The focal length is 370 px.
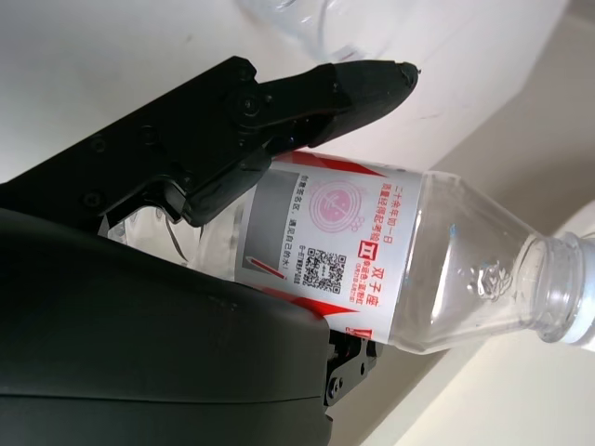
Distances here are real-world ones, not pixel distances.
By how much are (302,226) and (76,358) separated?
0.183 feet

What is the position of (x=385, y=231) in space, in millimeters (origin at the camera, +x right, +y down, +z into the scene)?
(19, 2, 88)

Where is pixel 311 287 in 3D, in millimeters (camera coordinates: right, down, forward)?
(2, 16, 93)

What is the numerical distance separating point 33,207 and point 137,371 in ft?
0.111

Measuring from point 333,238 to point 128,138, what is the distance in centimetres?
5.0

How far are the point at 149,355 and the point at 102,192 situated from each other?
31mm

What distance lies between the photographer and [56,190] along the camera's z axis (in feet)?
0.209

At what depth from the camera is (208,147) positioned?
0.076 metres

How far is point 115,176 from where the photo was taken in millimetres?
68

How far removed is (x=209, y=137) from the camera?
0.076 m

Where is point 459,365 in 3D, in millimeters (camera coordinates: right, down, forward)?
(286, 262, 672)

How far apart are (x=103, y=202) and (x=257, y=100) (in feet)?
0.124

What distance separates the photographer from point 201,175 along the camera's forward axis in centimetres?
7.4

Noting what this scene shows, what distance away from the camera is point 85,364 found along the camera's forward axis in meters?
0.048

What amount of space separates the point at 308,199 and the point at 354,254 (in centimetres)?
1.8

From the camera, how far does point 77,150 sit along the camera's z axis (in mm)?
66

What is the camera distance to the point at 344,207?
91 millimetres

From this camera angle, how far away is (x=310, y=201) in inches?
3.66
